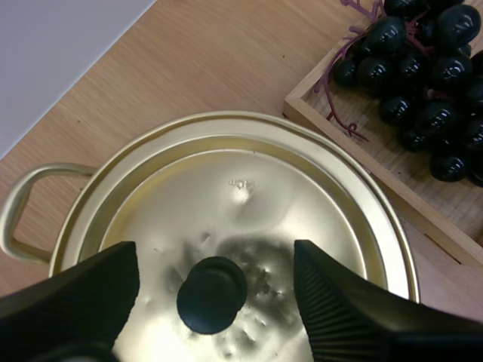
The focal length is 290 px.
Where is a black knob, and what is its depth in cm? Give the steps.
Location: (213, 295)
Opposite edges: (191, 330), (232, 261)
Size in the image = √((232 - 191)² + (330 - 261)²) = 80 px
Real size ≈ 3.2 cm
Depth = focal length · real size / size in the image = 290 · 3.2 / 80 = 11.6 cm
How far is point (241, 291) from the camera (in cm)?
12.1
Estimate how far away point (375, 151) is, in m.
0.202
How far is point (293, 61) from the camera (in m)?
0.227
